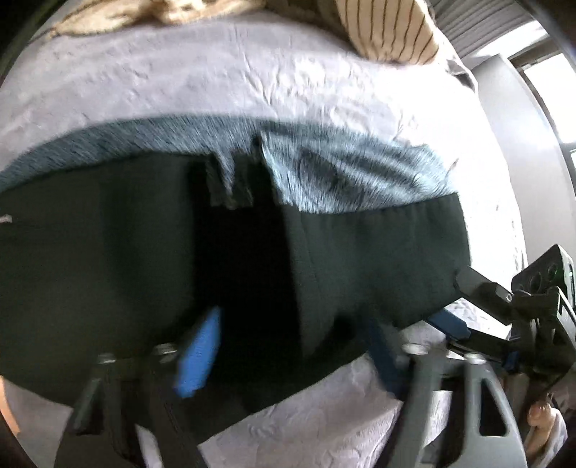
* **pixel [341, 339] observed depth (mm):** 134
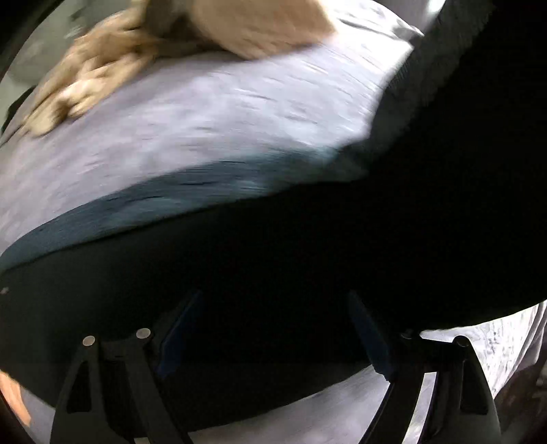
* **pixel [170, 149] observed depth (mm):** 143
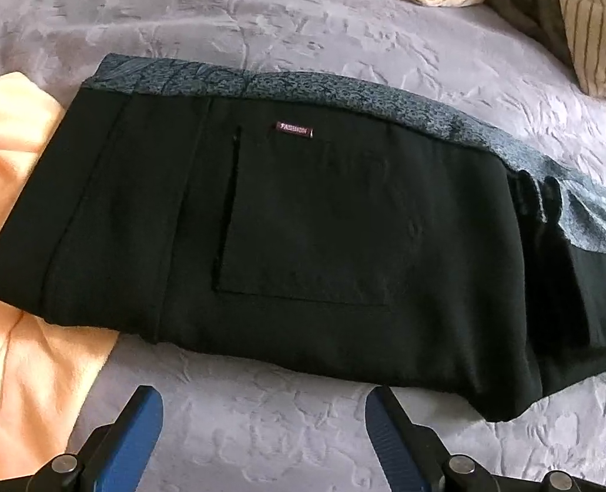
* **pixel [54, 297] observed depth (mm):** 147
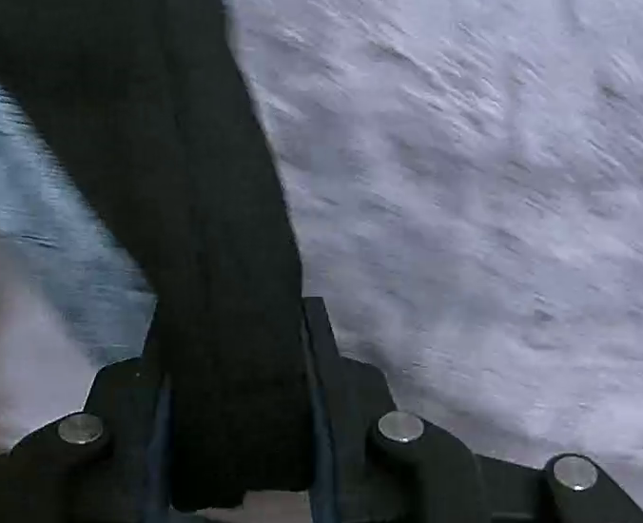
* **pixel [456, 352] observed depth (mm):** 134
